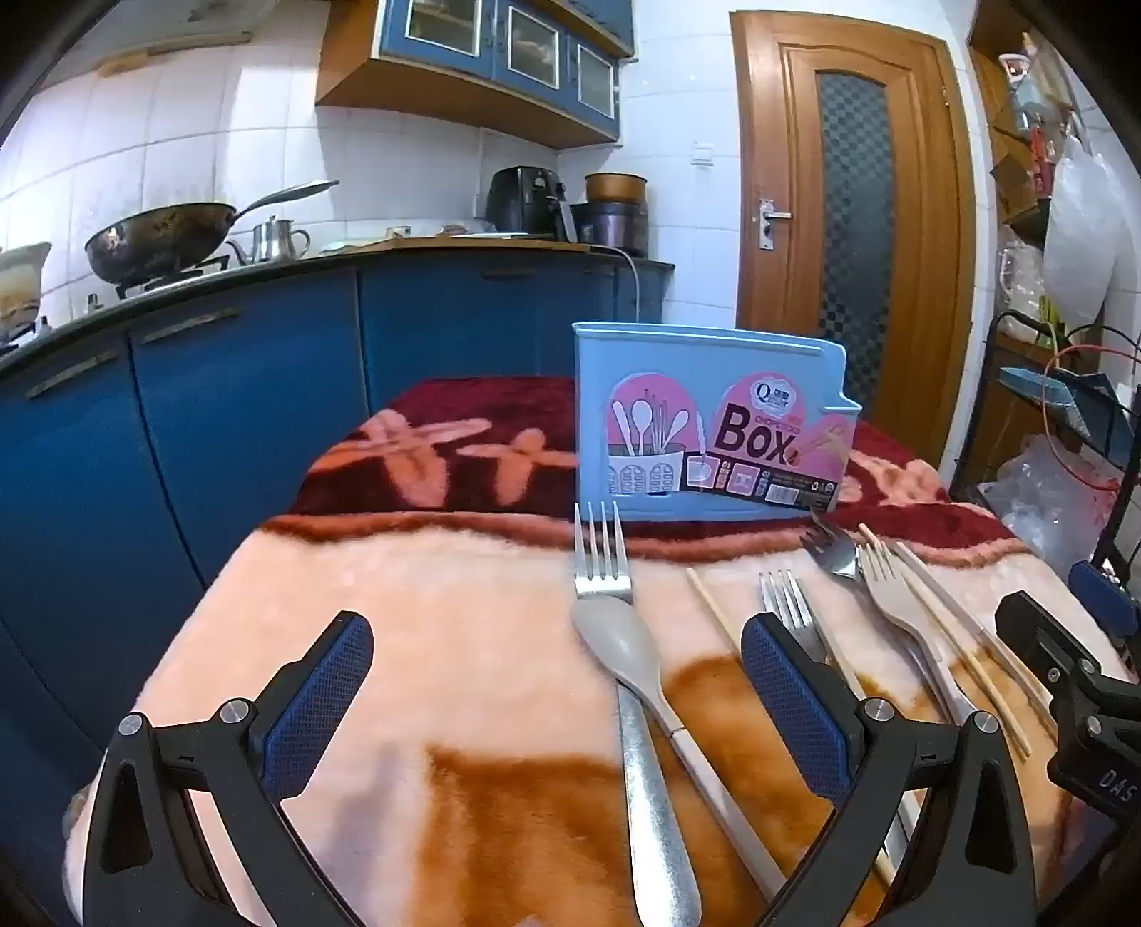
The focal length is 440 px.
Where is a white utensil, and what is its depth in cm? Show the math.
Location: (620, 413)
Endpoints: (615, 401), (633, 452)
Size in pixels = sqrt((633 - 615)**2 + (452 - 401)**2) = 54 px
Physical size ~ 3.1 cm
Distance from the camera = focal length * physical size / size in pixels = 440 * 3.1 / 54 = 25.3 cm
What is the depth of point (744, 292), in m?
1.32
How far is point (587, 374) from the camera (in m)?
0.23
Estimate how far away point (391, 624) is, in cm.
17.7
